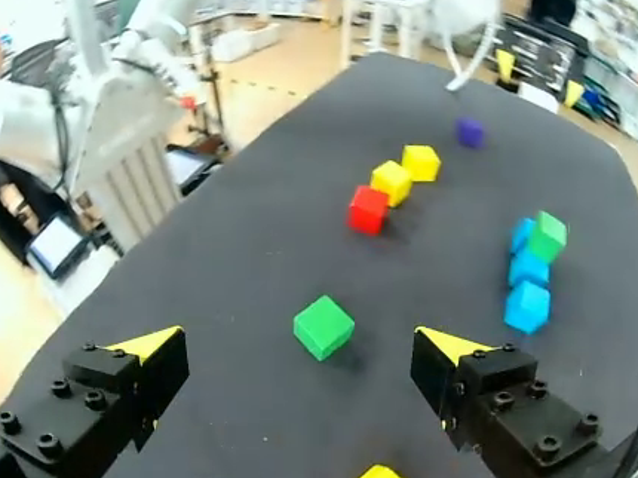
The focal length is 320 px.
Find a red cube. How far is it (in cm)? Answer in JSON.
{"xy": [368, 204], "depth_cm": 27.7}
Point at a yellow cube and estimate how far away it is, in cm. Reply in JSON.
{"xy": [392, 180], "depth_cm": 30.1}
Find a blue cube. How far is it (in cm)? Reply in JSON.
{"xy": [530, 300], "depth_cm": 20.9}
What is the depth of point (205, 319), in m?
0.230
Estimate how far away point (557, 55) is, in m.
1.605
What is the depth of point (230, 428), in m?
0.175
